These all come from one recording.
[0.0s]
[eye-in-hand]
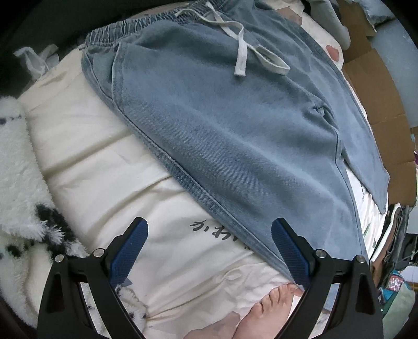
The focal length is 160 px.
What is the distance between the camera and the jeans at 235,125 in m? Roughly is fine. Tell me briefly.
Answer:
Close to 0.18 m.
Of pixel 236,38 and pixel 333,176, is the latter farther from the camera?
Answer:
yes
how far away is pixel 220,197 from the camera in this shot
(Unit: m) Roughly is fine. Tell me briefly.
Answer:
Somewhere near 0.17 m.
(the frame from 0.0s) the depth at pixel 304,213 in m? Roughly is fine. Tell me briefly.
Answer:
0.21 m, roughly.
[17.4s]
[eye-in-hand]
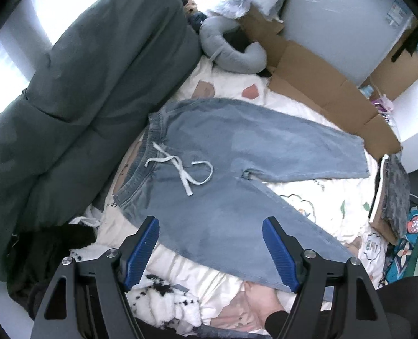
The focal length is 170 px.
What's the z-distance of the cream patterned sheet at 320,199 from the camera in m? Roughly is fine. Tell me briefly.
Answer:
0.51 m or so.
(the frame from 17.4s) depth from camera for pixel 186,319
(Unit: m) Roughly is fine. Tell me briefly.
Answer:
Around 0.34 m.
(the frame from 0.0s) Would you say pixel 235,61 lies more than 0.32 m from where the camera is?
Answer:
no
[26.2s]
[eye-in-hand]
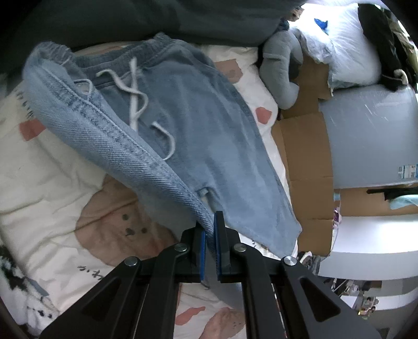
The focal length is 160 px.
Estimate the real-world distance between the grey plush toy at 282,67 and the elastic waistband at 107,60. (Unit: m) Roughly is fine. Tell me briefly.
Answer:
The distance is about 0.45 m.
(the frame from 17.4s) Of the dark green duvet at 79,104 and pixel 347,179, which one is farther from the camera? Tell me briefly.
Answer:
Pixel 347,179, I'd say.
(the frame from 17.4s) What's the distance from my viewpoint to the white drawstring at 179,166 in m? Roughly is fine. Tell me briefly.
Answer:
Roughly 0.49 m.
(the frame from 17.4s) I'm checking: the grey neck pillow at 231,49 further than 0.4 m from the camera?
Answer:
yes
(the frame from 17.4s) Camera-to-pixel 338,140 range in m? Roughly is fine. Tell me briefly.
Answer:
The depth is 0.58 m.
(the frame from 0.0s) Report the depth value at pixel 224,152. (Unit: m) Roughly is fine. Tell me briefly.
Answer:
About 0.17 m.
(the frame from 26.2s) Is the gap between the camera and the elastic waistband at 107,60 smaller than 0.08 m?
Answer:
no
